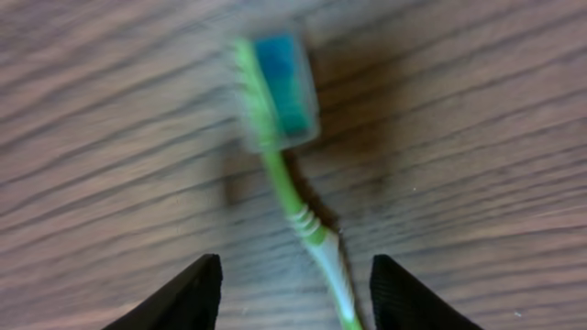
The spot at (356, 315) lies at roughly 12.9 centimetres from the camera.
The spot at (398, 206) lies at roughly 11.2 centimetres from the camera.
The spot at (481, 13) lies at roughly 9.0 centimetres from the camera.
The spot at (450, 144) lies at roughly 10.3 centimetres from the camera.
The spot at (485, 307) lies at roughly 12.6 centimetres from the camera.
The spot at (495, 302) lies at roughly 12.5 centimetres from the camera.
